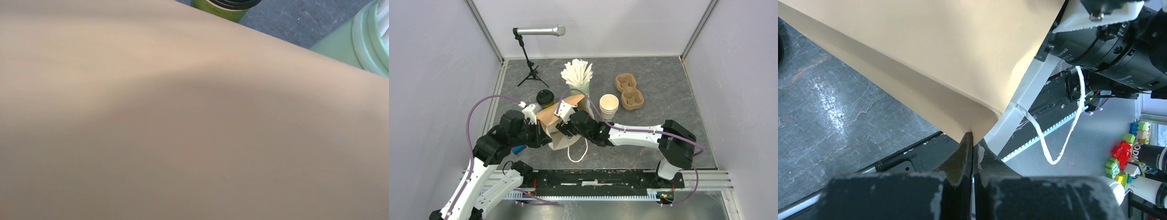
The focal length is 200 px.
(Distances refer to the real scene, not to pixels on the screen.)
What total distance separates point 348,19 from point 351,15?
1.6 cm

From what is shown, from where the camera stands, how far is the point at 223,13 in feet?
0.728

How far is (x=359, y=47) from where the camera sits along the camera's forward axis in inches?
7.34

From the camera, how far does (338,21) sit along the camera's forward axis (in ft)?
1.236

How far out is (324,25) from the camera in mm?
368

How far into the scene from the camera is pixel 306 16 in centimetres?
36.5

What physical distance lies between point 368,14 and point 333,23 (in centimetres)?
23.2

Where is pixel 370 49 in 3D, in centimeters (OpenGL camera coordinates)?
(16.0, 5.6, -17.8)

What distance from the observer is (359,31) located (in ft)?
0.611

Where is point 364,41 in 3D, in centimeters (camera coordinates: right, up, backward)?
(15.8, 6.4, -18.1)

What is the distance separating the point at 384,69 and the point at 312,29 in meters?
0.223

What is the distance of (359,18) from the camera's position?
0.623 ft

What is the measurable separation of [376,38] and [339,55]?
34 millimetres

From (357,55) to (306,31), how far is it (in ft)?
0.646

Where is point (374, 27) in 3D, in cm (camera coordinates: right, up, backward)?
(16.0, 7.4, -17.4)

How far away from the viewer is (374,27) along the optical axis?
0.175 metres

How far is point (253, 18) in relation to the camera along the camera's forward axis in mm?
341
